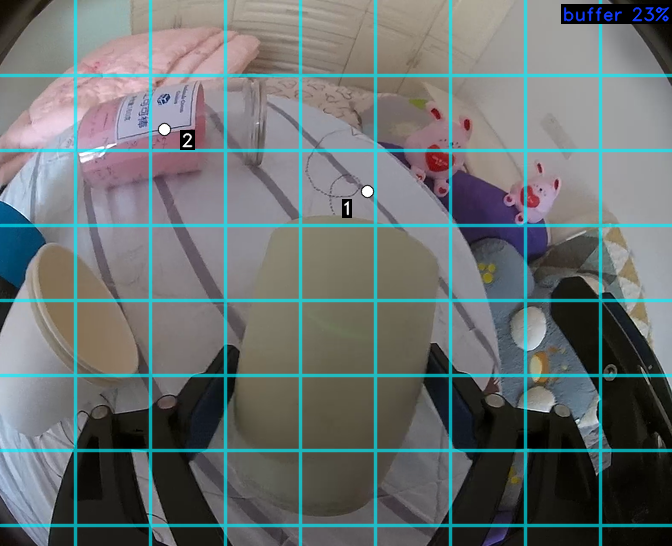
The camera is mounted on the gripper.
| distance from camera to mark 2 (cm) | 11.2 |
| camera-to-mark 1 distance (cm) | 19.8 |
